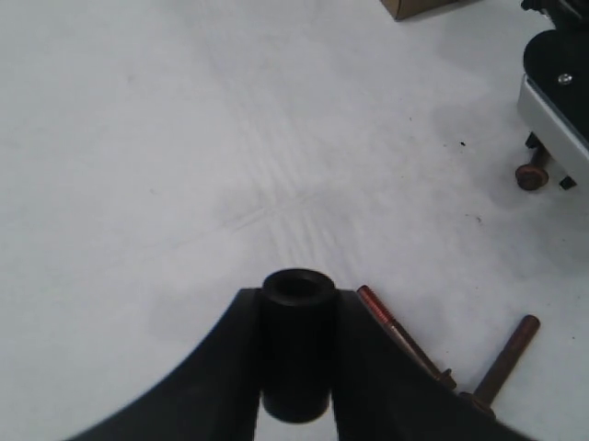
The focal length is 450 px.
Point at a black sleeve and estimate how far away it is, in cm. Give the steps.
Pixel: (297, 358)
Edge pixels: (290, 423), (303, 268)
Size in the image = sqrt((303 - 290)^2 + (423 - 268)^2) = 156 px
True size: about 3.8 cm
Distance = focal length * true size / size in the image = 450 * 3.8 / 156 = 11.0 cm
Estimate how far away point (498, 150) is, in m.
0.333
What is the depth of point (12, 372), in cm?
26.5
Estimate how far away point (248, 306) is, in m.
0.103
